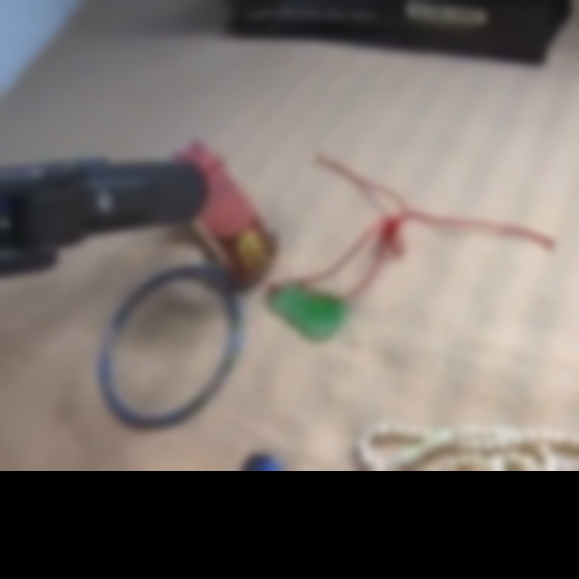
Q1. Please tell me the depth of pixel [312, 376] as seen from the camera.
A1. 17.4 centimetres.

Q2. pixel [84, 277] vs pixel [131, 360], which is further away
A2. Pixel [84, 277].

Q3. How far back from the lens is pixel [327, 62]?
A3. 30.1 centimetres.

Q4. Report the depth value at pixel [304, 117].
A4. 27.1 centimetres.

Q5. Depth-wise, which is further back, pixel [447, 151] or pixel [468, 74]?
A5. Pixel [468, 74].

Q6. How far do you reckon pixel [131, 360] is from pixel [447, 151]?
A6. 16.4 centimetres.

